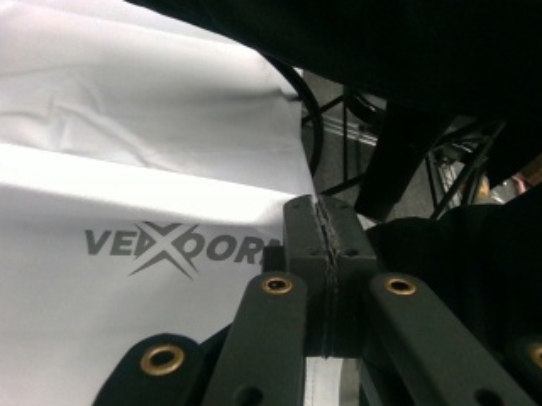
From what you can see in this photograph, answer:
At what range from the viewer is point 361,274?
8.1 cm

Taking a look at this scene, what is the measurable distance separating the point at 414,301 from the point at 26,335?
159 mm

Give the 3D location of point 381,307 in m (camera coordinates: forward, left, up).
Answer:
(0.065, -0.020, -0.019)

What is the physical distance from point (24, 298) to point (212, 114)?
6.73 inches

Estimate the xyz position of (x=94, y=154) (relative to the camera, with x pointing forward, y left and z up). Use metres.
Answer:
(0.221, 0.106, 0.029)

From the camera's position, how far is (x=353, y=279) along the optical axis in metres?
0.081

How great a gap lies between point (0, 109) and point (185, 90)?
117mm

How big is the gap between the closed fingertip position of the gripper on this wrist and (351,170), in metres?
1.212

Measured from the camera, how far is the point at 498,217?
31.1cm

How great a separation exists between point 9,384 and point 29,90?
0.578ft

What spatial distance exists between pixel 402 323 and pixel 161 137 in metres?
0.217

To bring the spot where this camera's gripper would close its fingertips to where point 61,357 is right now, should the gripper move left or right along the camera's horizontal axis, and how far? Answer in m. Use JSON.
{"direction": "left", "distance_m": 0.099}

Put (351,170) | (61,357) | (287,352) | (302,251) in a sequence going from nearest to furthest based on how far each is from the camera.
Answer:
1. (287,352)
2. (302,251)
3. (61,357)
4. (351,170)

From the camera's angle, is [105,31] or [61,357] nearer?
[61,357]

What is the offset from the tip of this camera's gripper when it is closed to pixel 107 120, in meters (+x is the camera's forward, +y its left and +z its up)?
(0.128, 0.120, 0.060)

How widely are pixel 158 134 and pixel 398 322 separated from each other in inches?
8.65

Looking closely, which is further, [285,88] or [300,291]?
[285,88]

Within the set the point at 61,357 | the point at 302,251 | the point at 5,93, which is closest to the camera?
the point at 302,251

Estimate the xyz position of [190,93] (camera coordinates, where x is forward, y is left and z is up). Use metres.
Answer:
(0.281, 0.061, 0.083)

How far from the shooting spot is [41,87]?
9.45 inches

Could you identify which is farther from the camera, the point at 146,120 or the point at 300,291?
the point at 146,120

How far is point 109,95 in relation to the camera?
25.4 cm

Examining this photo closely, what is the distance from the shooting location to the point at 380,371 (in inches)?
2.76

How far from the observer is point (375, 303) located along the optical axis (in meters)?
0.067

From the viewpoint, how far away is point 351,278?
8.1cm

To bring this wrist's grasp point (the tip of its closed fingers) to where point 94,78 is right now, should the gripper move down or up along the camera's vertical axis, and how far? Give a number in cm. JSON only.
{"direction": "up", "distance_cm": 9.4}

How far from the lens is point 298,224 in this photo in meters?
0.102
